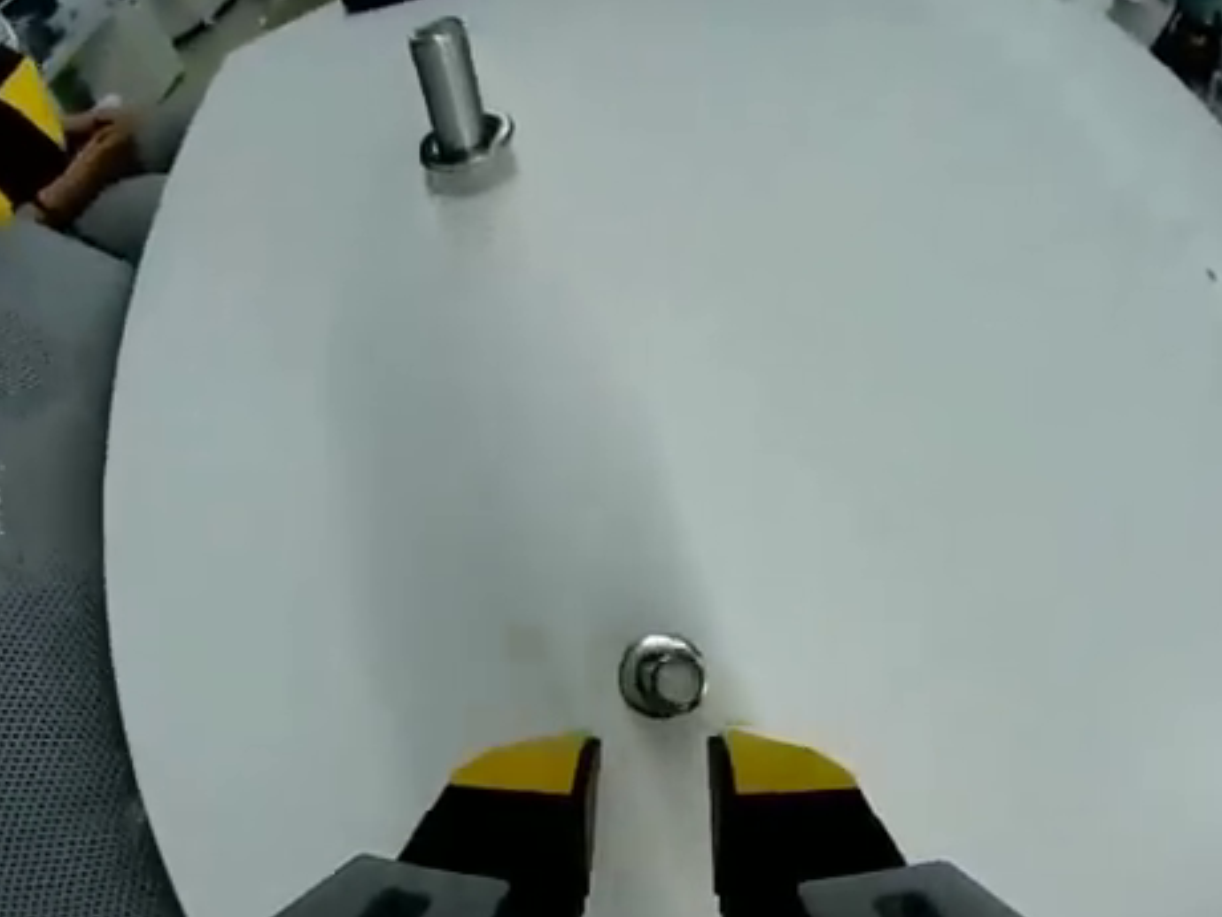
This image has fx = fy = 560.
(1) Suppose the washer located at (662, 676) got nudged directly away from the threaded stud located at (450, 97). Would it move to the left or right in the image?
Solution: right
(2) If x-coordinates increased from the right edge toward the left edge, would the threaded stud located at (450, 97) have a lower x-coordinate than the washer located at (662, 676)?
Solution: no
